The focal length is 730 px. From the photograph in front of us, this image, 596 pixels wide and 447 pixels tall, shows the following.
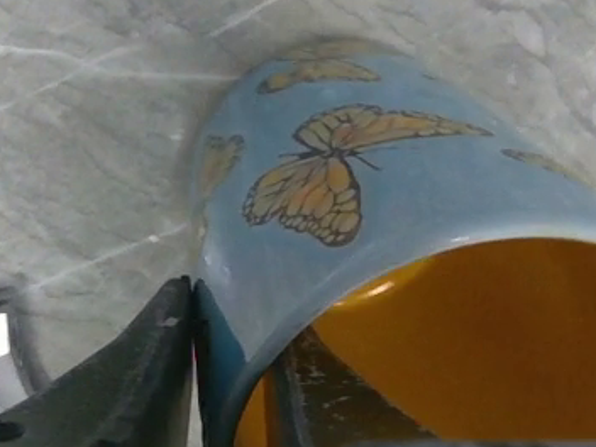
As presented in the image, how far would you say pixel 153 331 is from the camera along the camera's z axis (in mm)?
110

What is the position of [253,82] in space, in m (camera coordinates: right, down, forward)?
(-0.012, -0.037, 0.192)

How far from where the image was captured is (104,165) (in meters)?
0.200

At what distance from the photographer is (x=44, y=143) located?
0.193 m

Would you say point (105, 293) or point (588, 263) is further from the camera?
point (105, 293)

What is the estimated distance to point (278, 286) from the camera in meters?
0.106

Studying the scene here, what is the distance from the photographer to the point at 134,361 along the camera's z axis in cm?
9.7

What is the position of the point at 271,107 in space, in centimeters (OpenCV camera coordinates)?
(-0.6, -2.6, 16.5)

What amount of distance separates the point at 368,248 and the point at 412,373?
3.06 inches

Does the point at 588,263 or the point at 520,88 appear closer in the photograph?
the point at 588,263

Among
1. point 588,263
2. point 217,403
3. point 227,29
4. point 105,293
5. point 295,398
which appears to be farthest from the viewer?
point 105,293

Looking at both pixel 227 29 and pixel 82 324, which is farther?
pixel 82 324

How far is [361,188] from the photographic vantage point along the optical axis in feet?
0.379

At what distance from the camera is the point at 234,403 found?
0.104 meters

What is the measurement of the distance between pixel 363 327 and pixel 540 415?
0.048m

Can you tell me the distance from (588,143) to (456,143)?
13.4 centimetres

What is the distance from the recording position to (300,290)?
0.331ft

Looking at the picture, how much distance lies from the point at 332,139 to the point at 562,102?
0.410 ft

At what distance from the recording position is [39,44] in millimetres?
183

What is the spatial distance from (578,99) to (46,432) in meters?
0.204

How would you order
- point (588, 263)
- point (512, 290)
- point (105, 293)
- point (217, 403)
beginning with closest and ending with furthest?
point (217, 403) < point (588, 263) < point (512, 290) < point (105, 293)

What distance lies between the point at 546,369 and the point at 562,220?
0.202 ft

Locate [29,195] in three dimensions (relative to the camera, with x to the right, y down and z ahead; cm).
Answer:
(-7.4, -0.8, 19.8)
